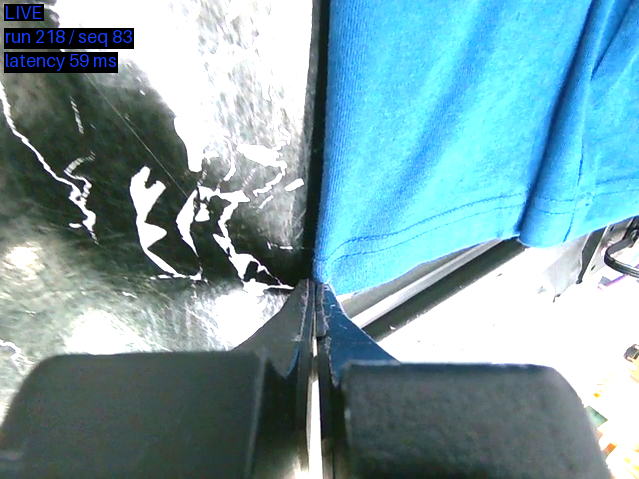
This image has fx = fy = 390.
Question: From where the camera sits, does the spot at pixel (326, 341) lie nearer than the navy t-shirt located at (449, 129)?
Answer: yes

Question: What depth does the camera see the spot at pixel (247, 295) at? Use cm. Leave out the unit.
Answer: 13.8

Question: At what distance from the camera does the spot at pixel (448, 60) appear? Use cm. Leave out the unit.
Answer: 12.9

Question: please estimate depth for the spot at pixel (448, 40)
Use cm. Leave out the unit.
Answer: 12.4

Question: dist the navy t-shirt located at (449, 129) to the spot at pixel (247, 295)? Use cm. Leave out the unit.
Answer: 9.7

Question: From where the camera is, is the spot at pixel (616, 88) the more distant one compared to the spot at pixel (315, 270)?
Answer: yes

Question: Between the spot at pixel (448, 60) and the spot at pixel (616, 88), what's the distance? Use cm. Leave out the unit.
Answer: 11.4

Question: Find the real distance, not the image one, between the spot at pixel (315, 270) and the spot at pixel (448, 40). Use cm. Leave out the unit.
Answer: 9.0

